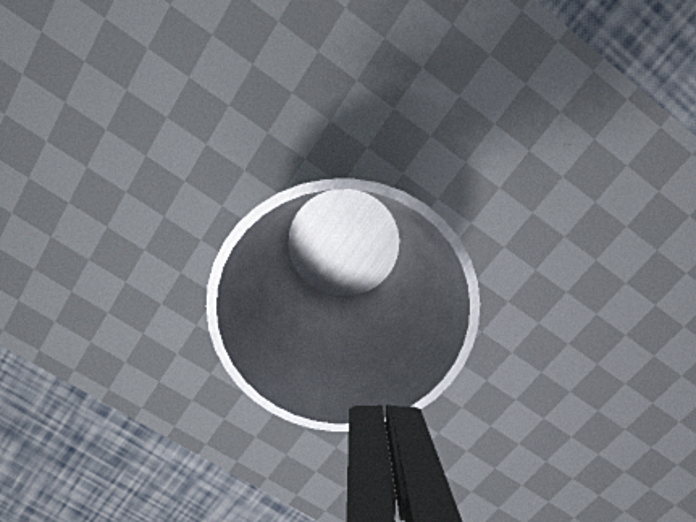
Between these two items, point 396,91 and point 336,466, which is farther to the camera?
point 336,466

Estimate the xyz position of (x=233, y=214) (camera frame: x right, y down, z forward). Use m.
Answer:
(-0.055, -0.022, 0.231)

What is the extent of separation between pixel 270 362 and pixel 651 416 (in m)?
0.219

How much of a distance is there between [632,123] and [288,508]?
0.271 m

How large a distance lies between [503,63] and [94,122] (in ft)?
0.600

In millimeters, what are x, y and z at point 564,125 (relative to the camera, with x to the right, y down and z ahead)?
(96, -60, 220)

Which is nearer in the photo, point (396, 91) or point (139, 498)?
point (396, 91)

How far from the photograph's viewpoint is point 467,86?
21.5cm

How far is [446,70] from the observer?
0.213 metres

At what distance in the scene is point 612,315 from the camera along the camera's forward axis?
9.72 inches

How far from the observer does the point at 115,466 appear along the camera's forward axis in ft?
0.899

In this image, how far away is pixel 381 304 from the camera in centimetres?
22.0

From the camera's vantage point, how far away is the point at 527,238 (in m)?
0.235

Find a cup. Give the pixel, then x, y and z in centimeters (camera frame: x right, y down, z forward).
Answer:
[341, 303], at (-0.3, 2.0, 23.3)

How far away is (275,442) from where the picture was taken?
0.881 feet

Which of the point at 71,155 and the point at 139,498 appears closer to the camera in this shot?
the point at 71,155

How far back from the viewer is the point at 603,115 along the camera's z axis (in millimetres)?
219

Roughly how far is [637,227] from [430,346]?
133mm
